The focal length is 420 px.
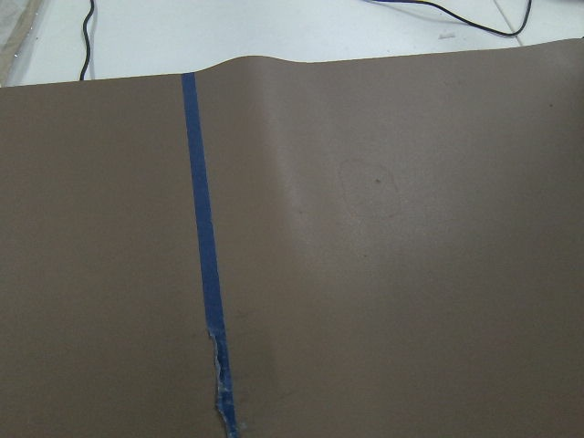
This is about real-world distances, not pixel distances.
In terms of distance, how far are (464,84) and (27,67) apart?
0.439 metres

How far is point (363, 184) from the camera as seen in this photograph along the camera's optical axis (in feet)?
0.966

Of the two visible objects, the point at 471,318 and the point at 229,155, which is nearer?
the point at 471,318

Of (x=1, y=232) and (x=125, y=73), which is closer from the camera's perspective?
(x=1, y=232)

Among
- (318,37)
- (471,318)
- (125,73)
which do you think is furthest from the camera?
(318,37)

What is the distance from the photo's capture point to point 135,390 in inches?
8.82

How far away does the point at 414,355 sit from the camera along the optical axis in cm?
24.3

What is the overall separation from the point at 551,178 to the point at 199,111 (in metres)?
0.262

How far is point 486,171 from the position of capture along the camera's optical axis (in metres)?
0.308

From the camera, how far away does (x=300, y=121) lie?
1.036 ft

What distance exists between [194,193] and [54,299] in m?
0.103

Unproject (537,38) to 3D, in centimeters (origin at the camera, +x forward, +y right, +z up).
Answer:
(54.4, 31.6, 23.6)

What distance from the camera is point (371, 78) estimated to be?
342mm

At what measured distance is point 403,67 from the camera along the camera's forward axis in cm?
35.0

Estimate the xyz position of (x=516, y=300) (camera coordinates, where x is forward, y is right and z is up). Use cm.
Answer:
(26.3, 13.9, -4.9)

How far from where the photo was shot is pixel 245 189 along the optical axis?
28.5 cm

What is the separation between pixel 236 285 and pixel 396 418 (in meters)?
0.115

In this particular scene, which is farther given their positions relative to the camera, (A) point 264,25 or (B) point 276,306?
(A) point 264,25

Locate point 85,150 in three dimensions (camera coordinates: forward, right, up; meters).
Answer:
(0.291, -0.142, 0.049)

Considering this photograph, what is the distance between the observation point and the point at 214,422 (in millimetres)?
220

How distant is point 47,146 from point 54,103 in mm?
39

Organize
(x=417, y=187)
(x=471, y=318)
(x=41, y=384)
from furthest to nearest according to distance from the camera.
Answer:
(x=417, y=187)
(x=471, y=318)
(x=41, y=384)
